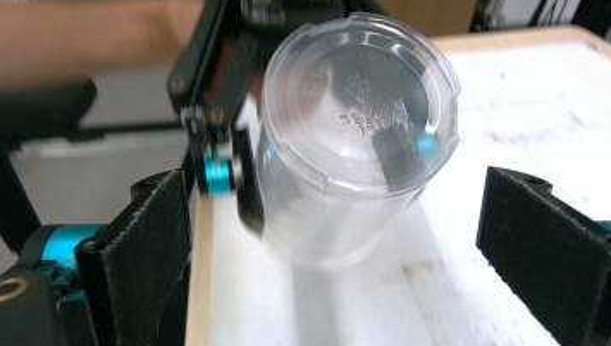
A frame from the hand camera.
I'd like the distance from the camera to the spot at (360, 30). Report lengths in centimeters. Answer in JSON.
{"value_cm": 11.1}
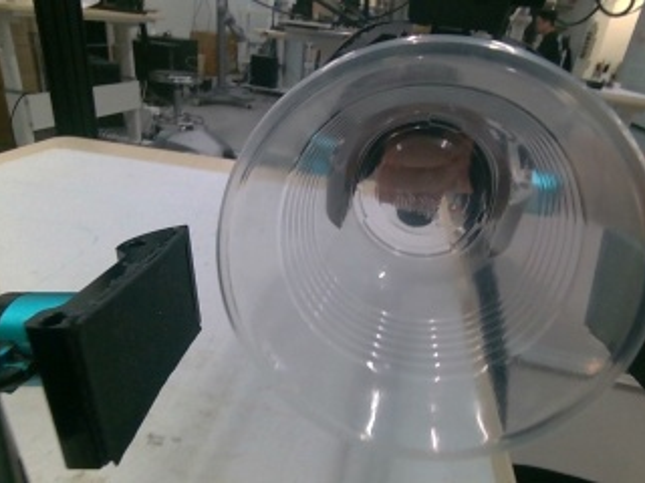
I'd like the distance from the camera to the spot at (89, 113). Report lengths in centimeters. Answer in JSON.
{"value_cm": 134.4}
